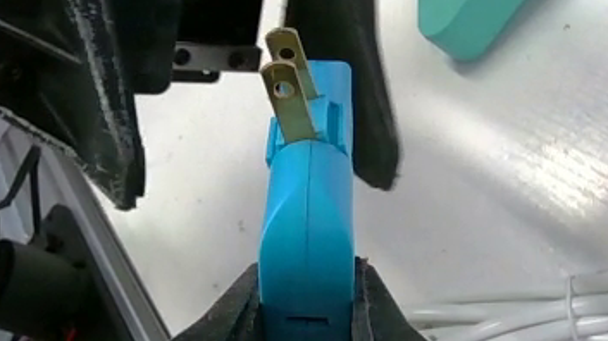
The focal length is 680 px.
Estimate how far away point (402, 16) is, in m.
0.409
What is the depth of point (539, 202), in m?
0.307
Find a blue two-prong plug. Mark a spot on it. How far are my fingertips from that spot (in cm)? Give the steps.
Where the fingertips would meet: pixel (311, 280), depth ≈ 14.9 cm
Blue two-prong plug: pixel (309, 252), depth ≈ 11.4 cm
Ahead = object depth - fingertip depth = 11.4 - 14.9 = -3.5 cm
Right of the fingertips ≈ 0.1 cm
Down from the fingertips ≈ -0.9 cm
Total distance = sqrt(ahead^2 + right^2 + down^2) = sqrt((-3.5)^2 + 0.1^2 + (-0.9)^2) = 3.6 cm
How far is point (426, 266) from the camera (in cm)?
33.3
